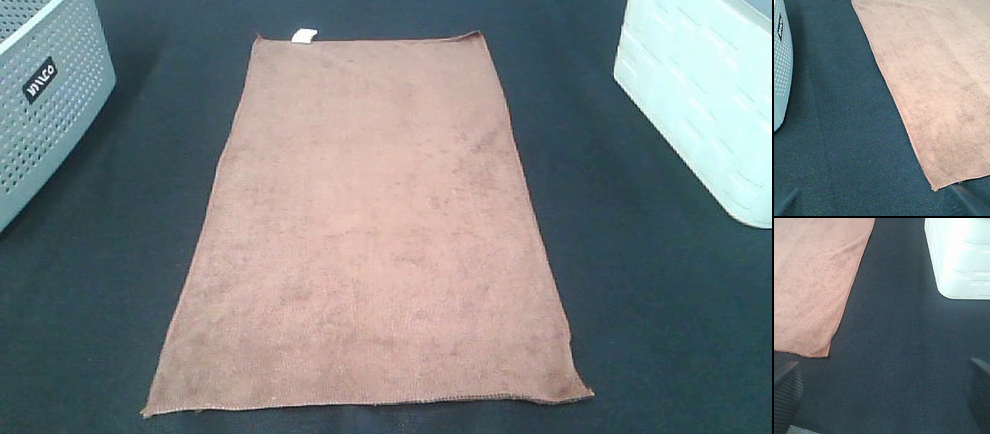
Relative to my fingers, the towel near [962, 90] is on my right.
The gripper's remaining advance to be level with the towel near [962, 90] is 40.3 centimeters.
